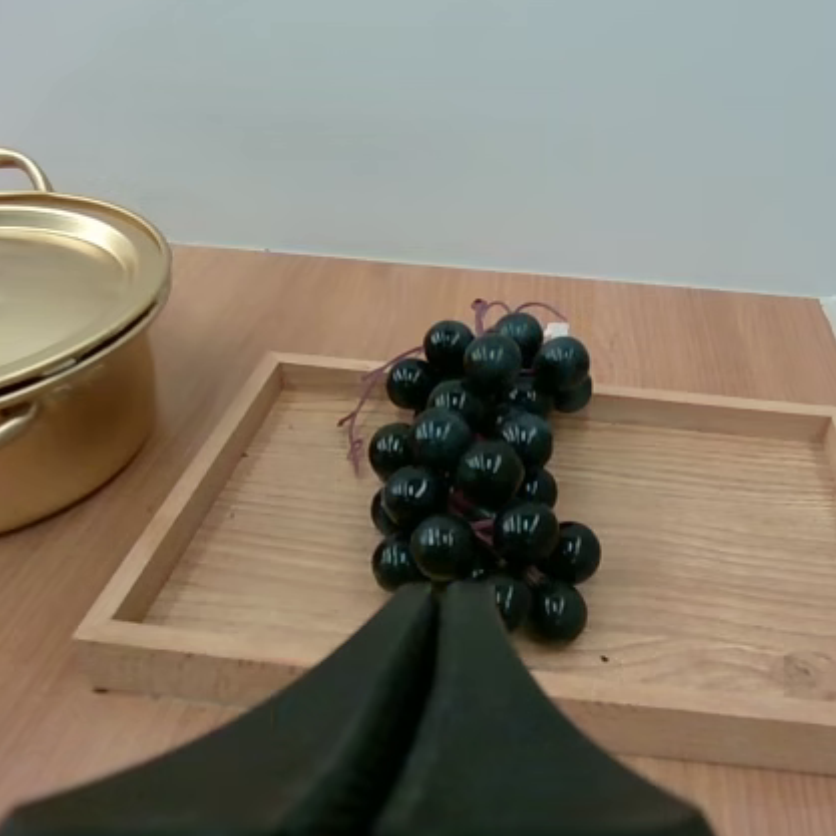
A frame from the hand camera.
> Tell me whether the grapes is left or right of the pot located at 9,359 in the image.
right
> What horizontal direction, left or right, takes the grapes to the tray located at 688,718 in this picture?
right
> Toward the tray located at 688,718, does the grapes need to move up or down in the image?
down
> Quick one: one of the grapes narrower than 0.0087 m?
no
